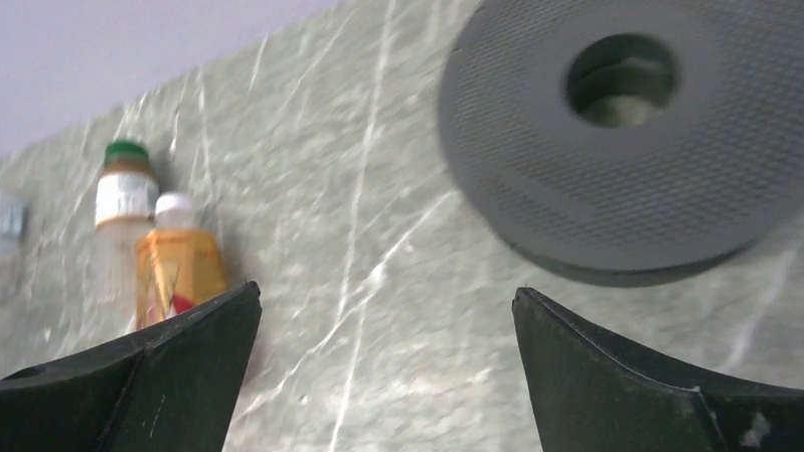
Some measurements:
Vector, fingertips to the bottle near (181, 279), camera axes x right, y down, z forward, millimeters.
(-166, 12, 190)
